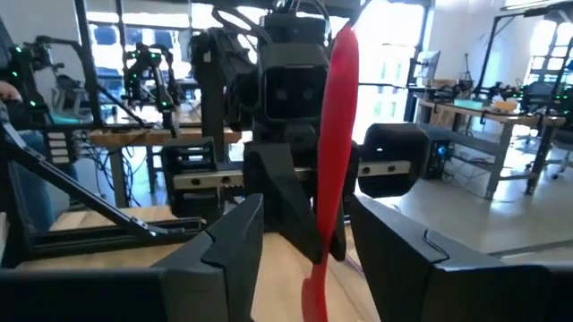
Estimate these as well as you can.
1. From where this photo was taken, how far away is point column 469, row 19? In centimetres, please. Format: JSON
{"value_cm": 411.7}
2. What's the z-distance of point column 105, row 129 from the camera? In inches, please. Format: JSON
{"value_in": 60.0}
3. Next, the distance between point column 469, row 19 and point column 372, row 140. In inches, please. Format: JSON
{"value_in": 199.8}
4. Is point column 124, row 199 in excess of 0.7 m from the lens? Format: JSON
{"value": true}
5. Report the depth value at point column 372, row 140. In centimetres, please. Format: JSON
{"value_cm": 21.1}
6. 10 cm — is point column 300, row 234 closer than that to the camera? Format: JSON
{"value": false}
